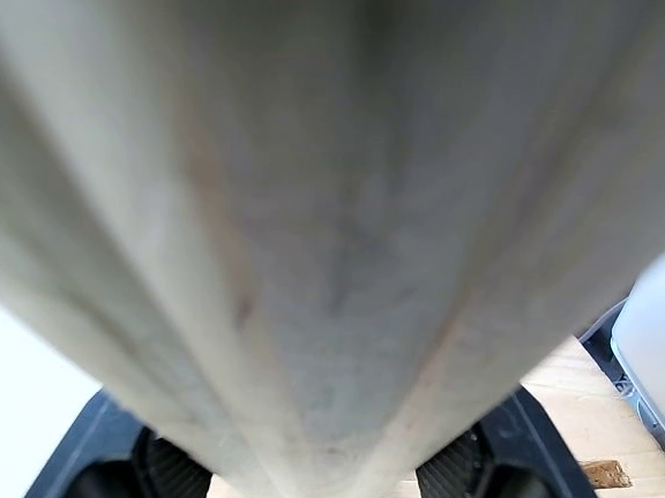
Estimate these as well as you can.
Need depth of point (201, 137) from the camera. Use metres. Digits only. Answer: 0.047
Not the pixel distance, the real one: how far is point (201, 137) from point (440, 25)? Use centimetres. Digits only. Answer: 4.1
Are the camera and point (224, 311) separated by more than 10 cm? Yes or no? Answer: No.
